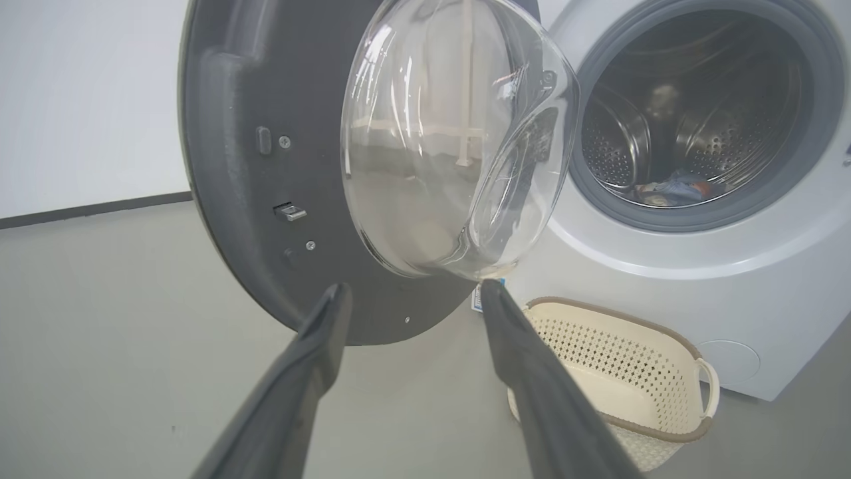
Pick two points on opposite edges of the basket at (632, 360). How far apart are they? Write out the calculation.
Actual size ≈ 24.0 cm
Endpoints: (592, 306), (692, 441)
Apparent size = √((692 - 592)² + (441 - 306)²) = 168 px
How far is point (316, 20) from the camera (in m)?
0.186
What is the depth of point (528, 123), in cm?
29.1
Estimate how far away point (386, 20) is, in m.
0.221
